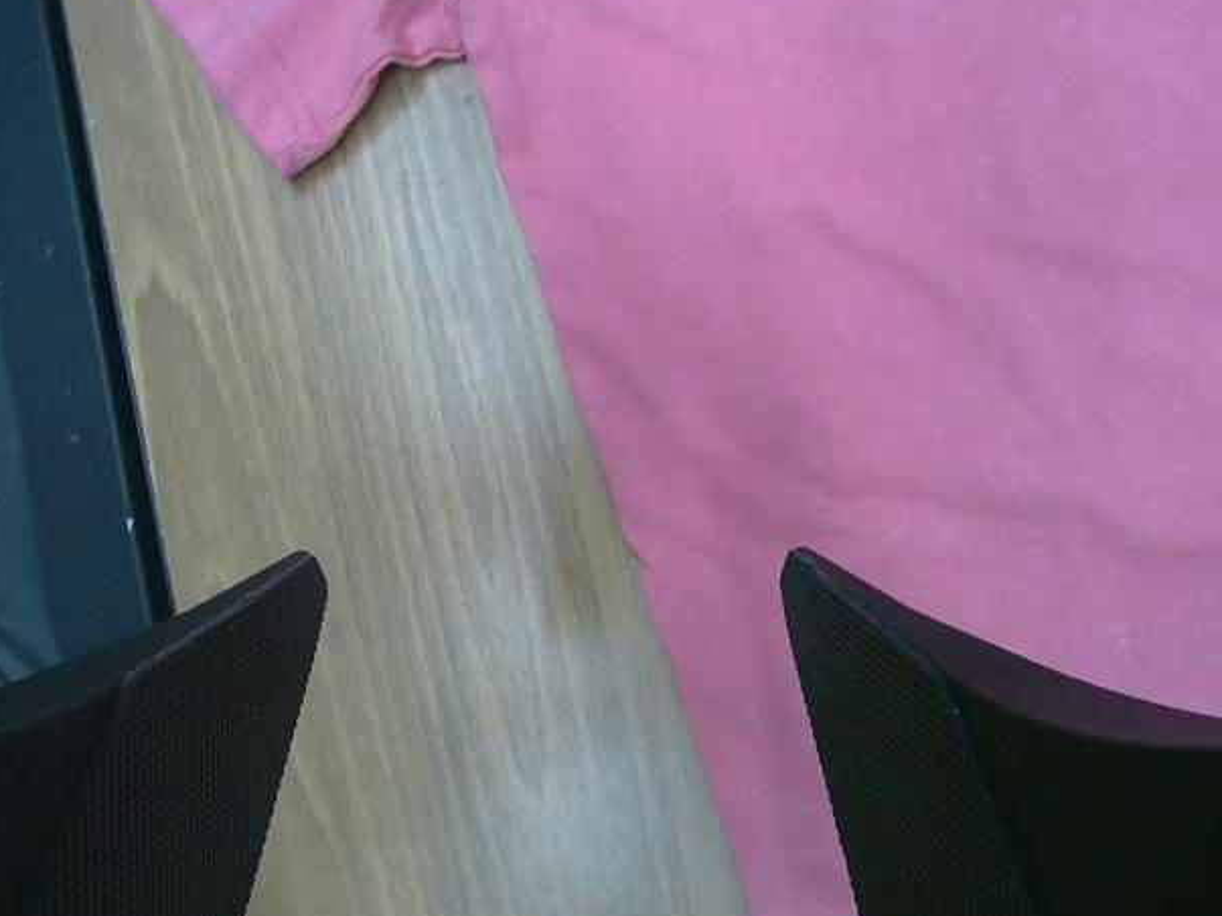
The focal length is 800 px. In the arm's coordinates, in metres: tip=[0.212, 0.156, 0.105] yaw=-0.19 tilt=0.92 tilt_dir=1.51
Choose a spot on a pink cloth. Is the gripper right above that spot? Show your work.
Pink cloth: pixel (872, 236)
Spot straight below the gripper: (611, 540)
Offset right in the picture ≈ 0.077 m
Offset up in the picture ≈ 0.087 m
Picture right, in the arm's axes = (cos(yaw), sin(yaw)) = (cos(-0.19), sin(-0.19)) = (0.982, -0.189)
Picture up, in the arm's axes = (-sin(yaw), cos(yaw)) = (0.189, 0.982)
Move = offset right × picture right + offset up × picture up = 0.077 × (0.982, -0.189) + 0.087 × (0.189, 0.982) = (0.092, 0.071) m
Goal = tip + move = (0.212, 0.156) + (0.092, 0.071) = (0.304, 0.227) m
Length of the move = √(0.092² + 0.071²) = 0.116 m
Lined up (within 0.02 m)? 0.116 ≥ 0.02, so no
